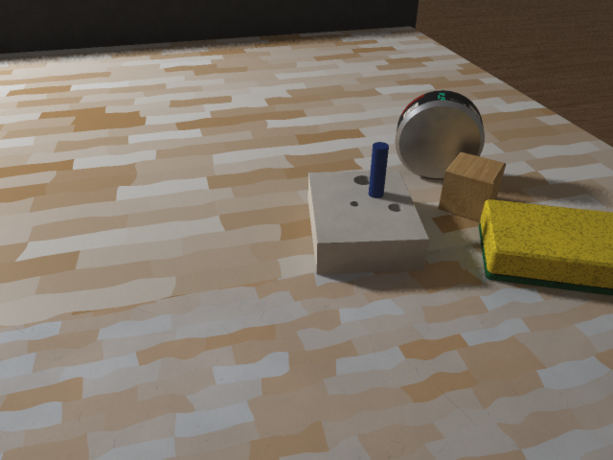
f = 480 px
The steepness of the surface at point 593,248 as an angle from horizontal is 0 deg.
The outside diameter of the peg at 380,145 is 0.013 m.
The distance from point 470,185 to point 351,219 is 0.119 m.
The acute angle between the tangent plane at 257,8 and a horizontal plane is 90 deg.
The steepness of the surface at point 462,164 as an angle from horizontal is 0 deg.
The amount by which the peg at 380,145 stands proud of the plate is 0.046 m.
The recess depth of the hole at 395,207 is 0.006 m.
